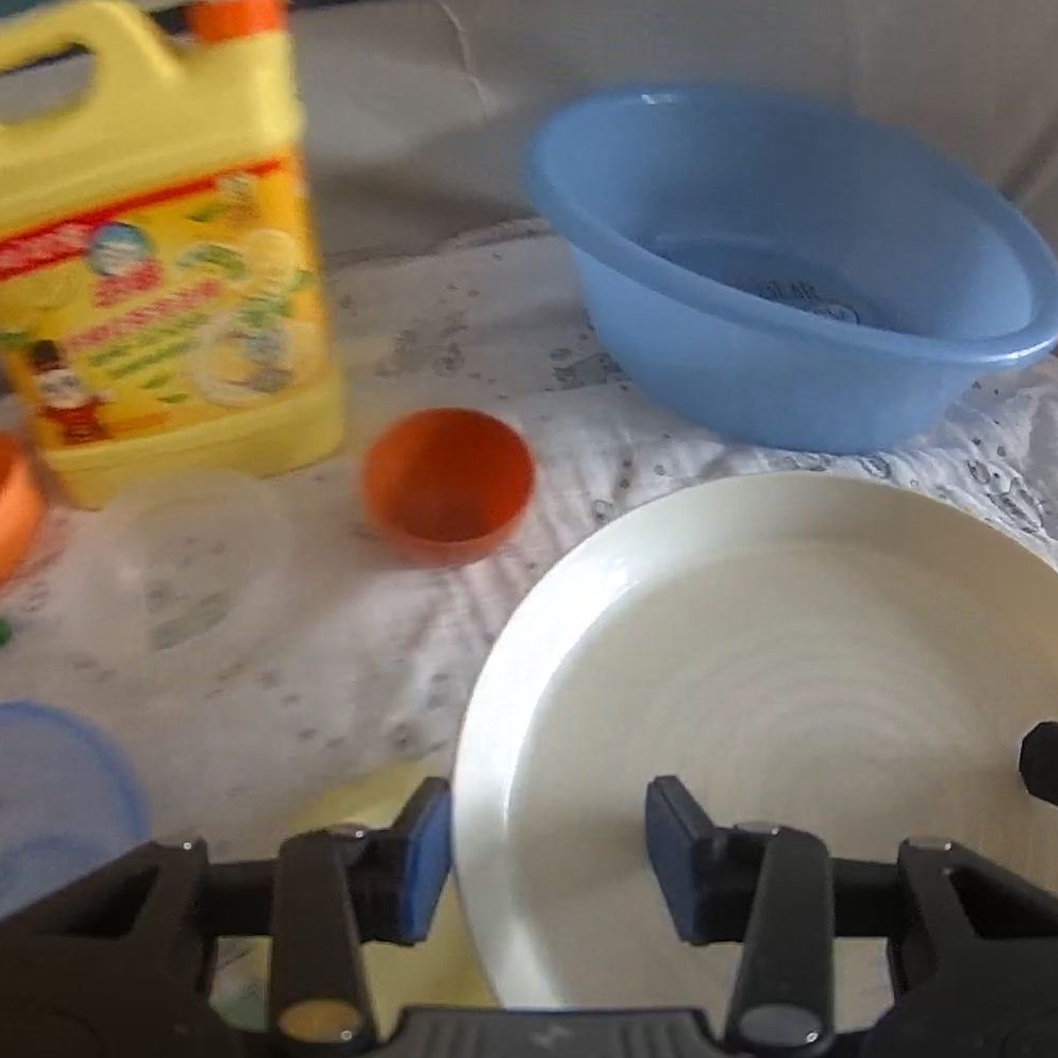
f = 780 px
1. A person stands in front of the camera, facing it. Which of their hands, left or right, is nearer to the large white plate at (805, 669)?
Left
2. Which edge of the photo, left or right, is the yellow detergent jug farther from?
Right
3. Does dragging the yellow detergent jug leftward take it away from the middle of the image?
Yes
